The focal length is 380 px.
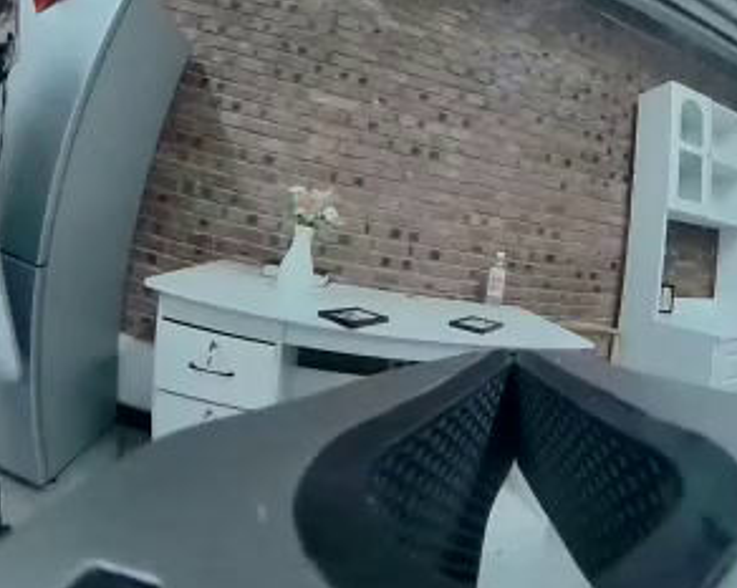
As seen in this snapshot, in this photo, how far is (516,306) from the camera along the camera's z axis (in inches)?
63.92

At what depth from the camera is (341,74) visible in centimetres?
146.2

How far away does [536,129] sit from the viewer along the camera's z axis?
1531 millimetres

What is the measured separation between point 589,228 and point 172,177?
1.848m

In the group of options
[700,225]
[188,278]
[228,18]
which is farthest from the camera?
[700,225]

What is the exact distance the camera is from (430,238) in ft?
5.250

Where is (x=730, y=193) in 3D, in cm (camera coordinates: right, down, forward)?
(194.0, -40.4, 141.7)

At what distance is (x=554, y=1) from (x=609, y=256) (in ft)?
4.689

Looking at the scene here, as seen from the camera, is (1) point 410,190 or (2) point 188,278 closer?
(2) point 188,278

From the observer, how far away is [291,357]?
1.354 meters

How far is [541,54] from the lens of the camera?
1459 mm

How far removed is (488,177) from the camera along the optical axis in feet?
5.128

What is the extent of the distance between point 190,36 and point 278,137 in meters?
0.599

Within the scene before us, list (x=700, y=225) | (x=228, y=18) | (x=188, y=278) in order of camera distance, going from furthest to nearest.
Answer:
1. (x=700, y=225)
2. (x=228, y=18)
3. (x=188, y=278)

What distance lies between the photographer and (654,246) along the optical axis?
1.396 metres

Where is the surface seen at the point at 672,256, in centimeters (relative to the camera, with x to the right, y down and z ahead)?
(160.5, -9.1, 165.3)

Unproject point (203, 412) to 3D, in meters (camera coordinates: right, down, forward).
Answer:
(-0.426, 0.313, 1.066)

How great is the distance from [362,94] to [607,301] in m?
1.538

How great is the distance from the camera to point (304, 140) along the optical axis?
4.950 feet

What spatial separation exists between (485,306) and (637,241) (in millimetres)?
826

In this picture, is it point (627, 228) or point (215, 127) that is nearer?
point (215, 127)

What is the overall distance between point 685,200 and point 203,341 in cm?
189.2
